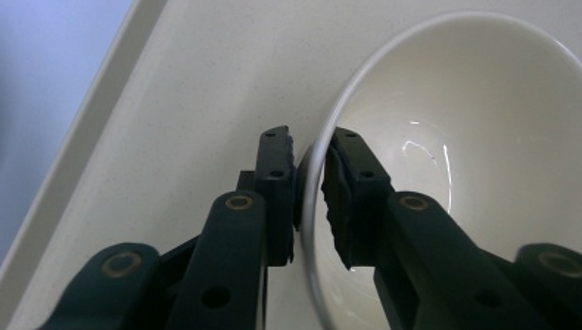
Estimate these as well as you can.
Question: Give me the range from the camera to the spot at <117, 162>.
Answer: about 14.9 centimetres

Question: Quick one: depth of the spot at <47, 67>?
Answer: about 14.8 centimetres

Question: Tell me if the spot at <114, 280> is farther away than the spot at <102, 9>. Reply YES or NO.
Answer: NO

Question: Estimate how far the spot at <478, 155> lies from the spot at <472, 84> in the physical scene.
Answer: about 3.6 centimetres

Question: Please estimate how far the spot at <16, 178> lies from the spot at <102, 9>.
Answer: about 8.9 centimetres

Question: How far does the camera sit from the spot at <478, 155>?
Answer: about 15.5 centimetres

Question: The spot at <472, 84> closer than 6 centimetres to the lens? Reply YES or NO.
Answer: NO

